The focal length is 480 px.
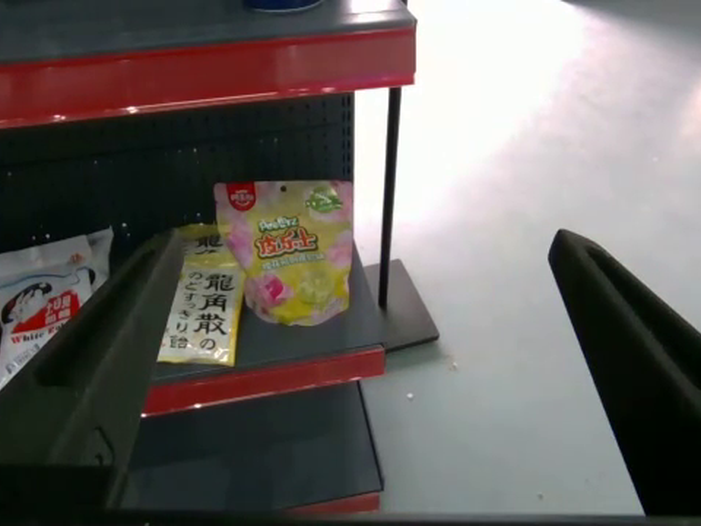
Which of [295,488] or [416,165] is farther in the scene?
[416,165]

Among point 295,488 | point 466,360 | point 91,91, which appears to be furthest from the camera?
point 466,360

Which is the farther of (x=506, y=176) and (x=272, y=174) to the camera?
(x=506, y=176)

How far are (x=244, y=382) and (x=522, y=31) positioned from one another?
97.34 inches

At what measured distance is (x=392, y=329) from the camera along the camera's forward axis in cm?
122.9

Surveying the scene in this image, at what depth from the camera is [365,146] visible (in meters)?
1.788

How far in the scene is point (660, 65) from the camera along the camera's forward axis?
230.3cm

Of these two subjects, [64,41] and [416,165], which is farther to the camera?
[416,165]

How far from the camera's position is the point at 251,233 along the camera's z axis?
0.594 metres

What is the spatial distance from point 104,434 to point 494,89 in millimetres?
2228

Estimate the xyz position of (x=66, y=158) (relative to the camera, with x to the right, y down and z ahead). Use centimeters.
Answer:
(-41.6, -15.3, 67.8)

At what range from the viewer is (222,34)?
1.077 feet

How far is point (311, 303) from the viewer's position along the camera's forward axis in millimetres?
646

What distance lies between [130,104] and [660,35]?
9.721ft

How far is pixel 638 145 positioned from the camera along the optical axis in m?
1.885

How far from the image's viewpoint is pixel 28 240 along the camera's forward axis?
76.1cm

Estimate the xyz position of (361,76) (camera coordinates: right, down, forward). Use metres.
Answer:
(0.008, -0.136, 0.350)

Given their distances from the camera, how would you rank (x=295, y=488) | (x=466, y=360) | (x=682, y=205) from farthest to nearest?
(x=682, y=205) > (x=466, y=360) > (x=295, y=488)

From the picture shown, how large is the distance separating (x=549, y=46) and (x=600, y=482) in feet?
6.777

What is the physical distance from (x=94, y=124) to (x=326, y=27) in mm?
469

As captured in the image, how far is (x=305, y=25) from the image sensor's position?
0.339 m

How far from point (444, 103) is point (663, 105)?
3.072 ft

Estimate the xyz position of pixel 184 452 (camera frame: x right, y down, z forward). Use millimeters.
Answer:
(-332, 379, 937)
